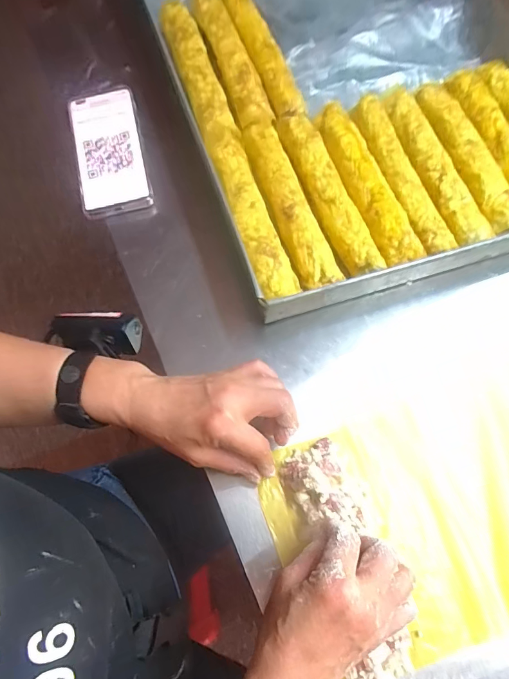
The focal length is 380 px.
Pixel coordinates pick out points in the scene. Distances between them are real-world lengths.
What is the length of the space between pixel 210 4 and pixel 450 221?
38.7cm

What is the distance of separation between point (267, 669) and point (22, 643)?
5.63 inches

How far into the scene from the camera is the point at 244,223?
0.43 meters

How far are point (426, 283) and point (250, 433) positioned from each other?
0.27m

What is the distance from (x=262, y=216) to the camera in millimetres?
431

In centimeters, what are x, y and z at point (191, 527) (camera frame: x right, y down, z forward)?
(-8.4, 26.1, 46.7)

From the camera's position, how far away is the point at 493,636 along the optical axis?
25.1 cm

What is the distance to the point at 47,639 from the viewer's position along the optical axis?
0.15 meters

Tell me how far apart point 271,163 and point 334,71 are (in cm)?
17.1

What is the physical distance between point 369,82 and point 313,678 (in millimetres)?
625

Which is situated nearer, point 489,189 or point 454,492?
point 454,492

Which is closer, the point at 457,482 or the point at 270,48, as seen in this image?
the point at 457,482

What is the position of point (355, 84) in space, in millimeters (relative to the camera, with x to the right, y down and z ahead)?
(126, -285, 550)

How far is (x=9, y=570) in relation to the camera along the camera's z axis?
6.32 inches

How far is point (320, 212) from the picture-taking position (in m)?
0.45

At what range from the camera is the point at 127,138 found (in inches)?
19.97

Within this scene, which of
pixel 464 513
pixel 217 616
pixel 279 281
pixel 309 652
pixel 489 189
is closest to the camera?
pixel 309 652

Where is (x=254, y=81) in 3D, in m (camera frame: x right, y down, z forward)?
(0.004, -0.264, 0.512)

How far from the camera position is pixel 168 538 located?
0.46 m

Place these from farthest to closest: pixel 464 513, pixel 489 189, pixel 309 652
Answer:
pixel 489 189, pixel 464 513, pixel 309 652

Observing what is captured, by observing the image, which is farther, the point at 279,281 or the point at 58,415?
the point at 279,281

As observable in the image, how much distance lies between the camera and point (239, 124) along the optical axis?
502mm

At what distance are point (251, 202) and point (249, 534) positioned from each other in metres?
0.33
